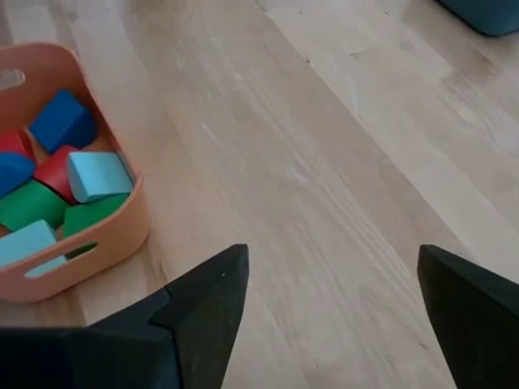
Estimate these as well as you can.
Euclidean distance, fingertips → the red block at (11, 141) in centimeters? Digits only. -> 22.9
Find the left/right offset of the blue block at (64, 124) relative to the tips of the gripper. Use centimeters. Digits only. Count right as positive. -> -17.1
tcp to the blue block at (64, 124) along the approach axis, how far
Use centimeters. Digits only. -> 14.1
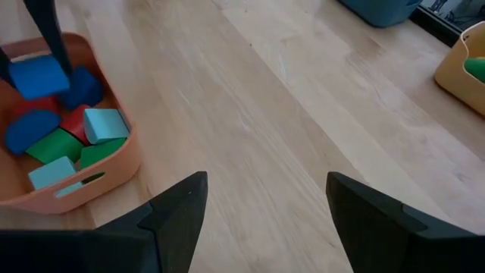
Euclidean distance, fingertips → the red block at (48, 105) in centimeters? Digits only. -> 22.5
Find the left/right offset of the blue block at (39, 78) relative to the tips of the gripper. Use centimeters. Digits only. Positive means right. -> -16.4
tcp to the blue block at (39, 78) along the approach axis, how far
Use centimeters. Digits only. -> 8.9
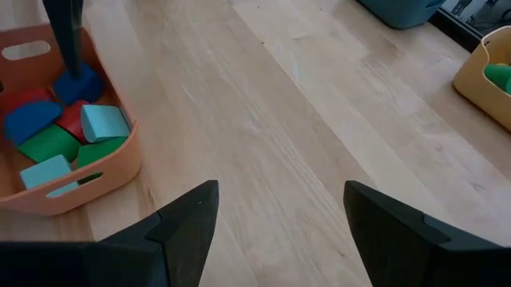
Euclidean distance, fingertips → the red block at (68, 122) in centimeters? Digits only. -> 20.1
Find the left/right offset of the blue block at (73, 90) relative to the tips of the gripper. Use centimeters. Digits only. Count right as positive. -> -17.7
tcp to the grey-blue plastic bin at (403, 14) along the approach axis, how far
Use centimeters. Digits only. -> 32.3
